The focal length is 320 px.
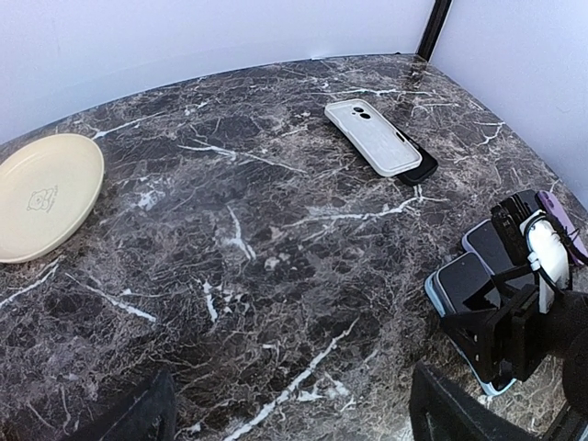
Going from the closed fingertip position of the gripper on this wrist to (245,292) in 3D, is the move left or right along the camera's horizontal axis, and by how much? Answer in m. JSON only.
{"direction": "left", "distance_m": 0.040}

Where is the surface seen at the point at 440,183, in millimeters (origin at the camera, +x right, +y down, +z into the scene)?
(215, -54, 403)

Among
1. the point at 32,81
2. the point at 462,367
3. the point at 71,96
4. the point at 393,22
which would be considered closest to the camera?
the point at 462,367

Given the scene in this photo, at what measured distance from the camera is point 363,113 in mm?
450

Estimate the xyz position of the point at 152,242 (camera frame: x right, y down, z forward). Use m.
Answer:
(-0.136, 0.020, 0.303)

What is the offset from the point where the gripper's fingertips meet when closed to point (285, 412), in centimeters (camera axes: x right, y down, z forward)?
(-0.3, 10.0, 13.2)

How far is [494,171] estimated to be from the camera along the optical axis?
442 millimetres

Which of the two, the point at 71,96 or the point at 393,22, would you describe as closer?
the point at 71,96

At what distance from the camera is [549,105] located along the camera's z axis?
19.28 inches

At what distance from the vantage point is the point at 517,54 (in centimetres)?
51.2

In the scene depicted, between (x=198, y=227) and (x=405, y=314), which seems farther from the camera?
(x=198, y=227)

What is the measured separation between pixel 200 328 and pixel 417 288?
0.712ft

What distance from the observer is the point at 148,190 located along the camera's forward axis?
1.119 ft

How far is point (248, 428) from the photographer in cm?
21.3

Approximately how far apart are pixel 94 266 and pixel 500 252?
18.23 inches

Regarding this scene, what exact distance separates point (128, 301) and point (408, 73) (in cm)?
66.8

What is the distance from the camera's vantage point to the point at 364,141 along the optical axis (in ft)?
1.31

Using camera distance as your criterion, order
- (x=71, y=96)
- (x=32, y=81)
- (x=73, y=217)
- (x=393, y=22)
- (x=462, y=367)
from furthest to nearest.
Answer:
(x=393, y=22)
(x=71, y=96)
(x=32, y=81)
(x=73, y=217)
(x=462, y=367)

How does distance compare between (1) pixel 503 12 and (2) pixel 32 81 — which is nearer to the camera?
(2) pixel 32 81

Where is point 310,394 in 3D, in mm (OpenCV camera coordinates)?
(20, 143, 235)

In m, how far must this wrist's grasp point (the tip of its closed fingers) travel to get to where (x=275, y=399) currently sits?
0.17

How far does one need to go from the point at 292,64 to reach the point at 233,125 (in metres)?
0.23

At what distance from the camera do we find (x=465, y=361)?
258mm

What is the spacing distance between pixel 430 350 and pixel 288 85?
447mm

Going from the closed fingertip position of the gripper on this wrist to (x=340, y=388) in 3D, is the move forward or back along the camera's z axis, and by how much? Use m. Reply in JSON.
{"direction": "forward", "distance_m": 0.148}

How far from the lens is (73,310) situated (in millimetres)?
247

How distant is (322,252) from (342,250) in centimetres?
2.1
